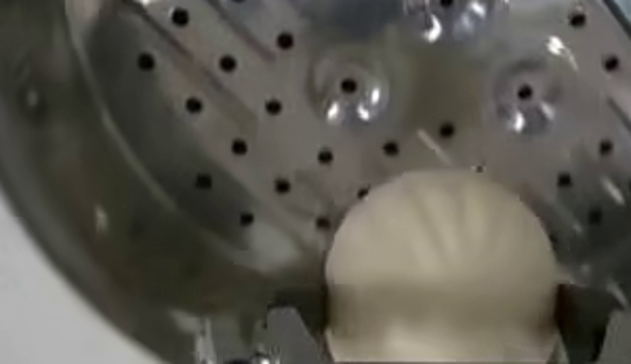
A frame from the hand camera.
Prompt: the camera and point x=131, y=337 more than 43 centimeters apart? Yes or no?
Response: no

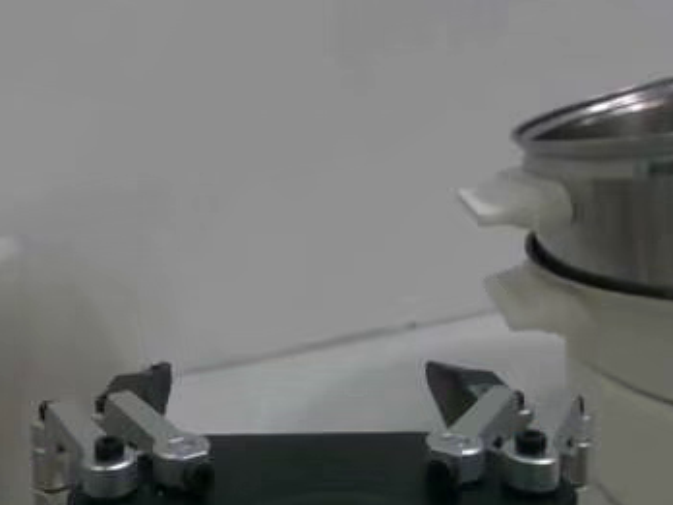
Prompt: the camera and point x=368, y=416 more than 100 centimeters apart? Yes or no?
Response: no

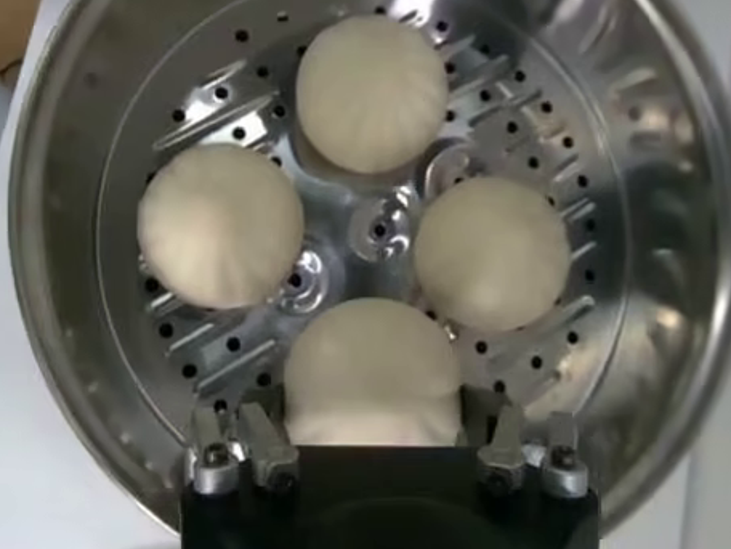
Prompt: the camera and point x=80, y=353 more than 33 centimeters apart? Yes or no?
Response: no

